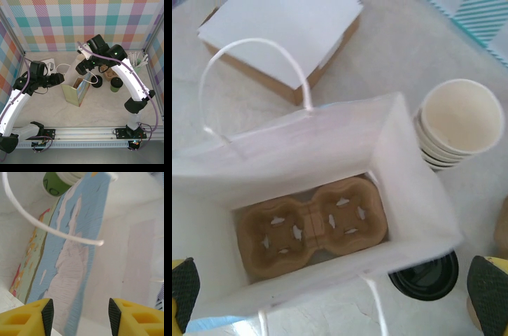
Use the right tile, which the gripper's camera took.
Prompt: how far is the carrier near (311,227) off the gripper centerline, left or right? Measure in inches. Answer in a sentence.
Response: The lateral offset of the carrier near (311,227) from the gripper fingertips is 1.1 inches to the left.

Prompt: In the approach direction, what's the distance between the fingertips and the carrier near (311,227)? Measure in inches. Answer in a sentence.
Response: Ignoring sideways offset, the carrier near (311,227) is ahead of the fingertips along the gripper's pointing direction by 9.9 inches.

